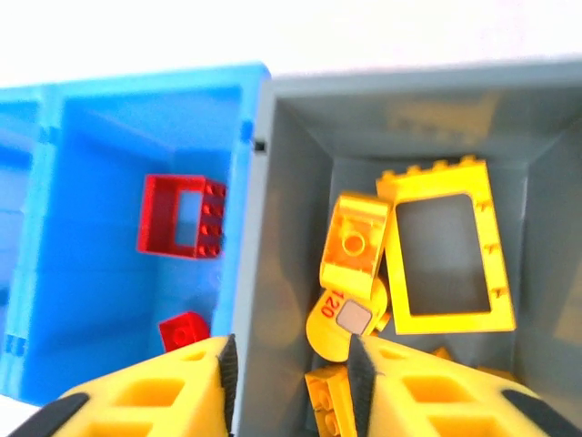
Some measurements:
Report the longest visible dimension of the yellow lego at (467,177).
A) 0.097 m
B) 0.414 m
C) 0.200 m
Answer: A
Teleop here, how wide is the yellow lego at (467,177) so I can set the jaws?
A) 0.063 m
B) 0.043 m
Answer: A
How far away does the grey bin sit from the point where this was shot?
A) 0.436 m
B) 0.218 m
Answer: B
